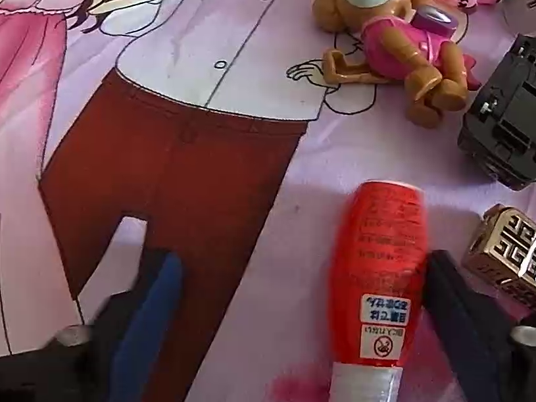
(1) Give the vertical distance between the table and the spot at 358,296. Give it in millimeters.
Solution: 16
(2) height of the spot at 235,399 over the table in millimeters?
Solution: 0
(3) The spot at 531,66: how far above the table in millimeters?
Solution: 21
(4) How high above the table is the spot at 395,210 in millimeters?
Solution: 18
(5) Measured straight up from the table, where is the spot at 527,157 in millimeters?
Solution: 24
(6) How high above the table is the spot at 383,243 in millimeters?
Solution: 18
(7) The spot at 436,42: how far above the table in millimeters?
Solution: 20
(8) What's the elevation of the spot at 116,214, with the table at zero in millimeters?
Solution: 0
